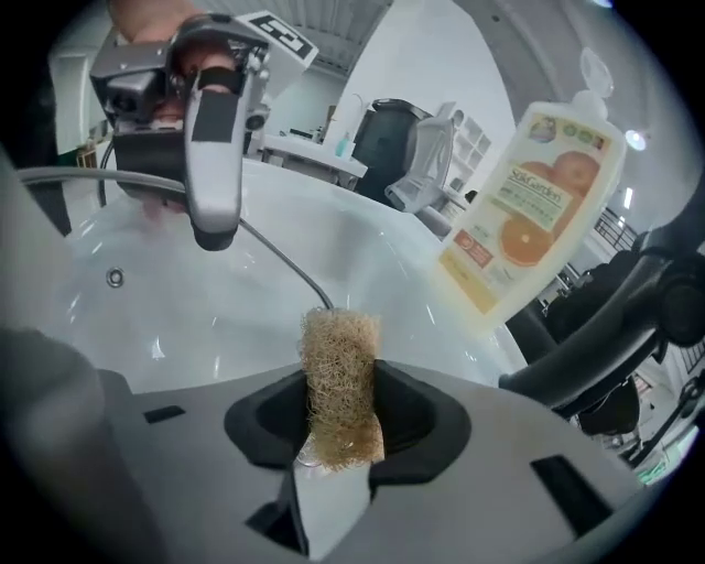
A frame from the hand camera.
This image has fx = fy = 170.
Between the scrubber at column 338, row 373 and the surface at column 377, row 232, the nearer to the camera turns out to be the scrubber at column 338, row 373.
Going straight from the surface at column 377, row 232 to the scrubber at column 338, row 373 covers 0.185 metres.
Taking depth into account, the surface at column 273, row 333 and the surface at column 247, row 338 are 0.028 metres apart.
The surface at column 273, row 333 has a depth from the camera of 0.162 metres.
Measured from the camera, the farther of the surface at column 347, row 296 and the surface at column 226, row 322 is the surface at column 347, row 296.
